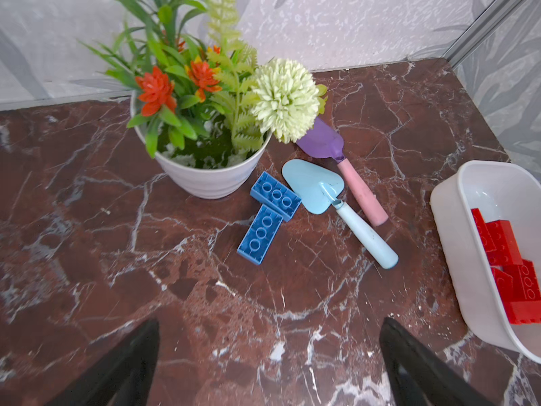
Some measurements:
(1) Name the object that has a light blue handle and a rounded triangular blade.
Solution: A small trowel or spatula
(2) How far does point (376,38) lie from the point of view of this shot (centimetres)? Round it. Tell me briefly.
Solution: Measured from the camera, point (376,38) is 44 cm away.
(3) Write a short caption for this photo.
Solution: Potted plant, toy bricks and small tools on a marbled surface
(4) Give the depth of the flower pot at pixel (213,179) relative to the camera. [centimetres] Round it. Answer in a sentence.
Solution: The flower pot at pixel (213,179) appears at a camera distance of 21 cm.
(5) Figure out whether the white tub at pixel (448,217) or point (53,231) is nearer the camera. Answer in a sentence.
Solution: Out of point (53,231) and the white tub at pixel (448,217), closest to the camera is point (53,231).
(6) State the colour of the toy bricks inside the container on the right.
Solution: Red
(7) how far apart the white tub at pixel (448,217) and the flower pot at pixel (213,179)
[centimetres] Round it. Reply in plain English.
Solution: Straight-line distance, the white tub at pixel (448,217) to the flower pot at pixel (213,179): 34 cm.
